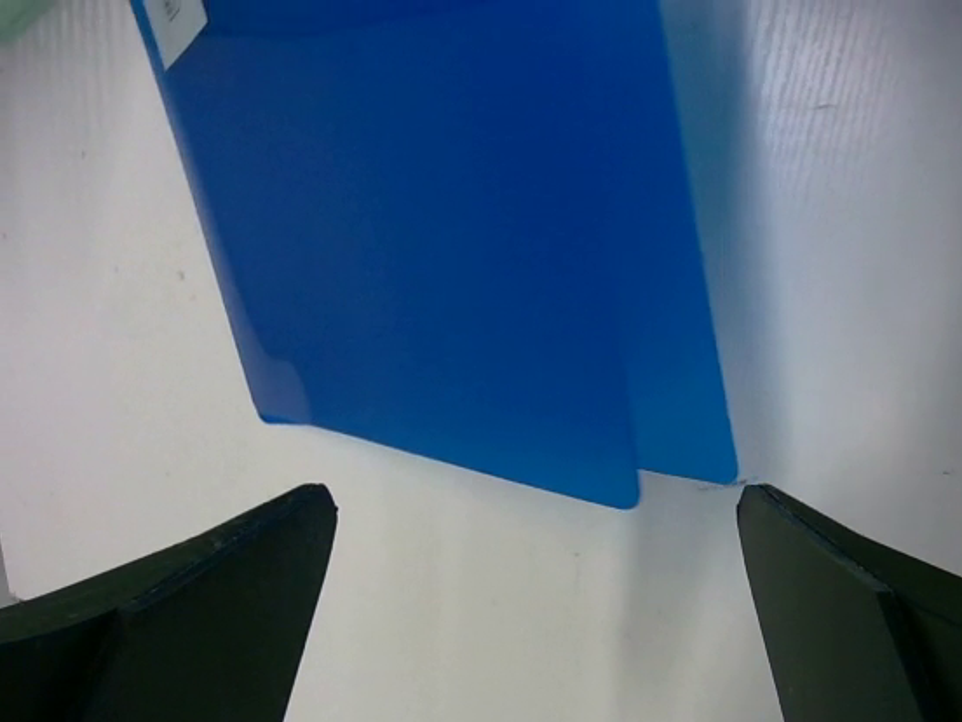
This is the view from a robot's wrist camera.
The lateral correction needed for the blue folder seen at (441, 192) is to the left.
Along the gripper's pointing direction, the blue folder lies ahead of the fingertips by 19.4 cm.
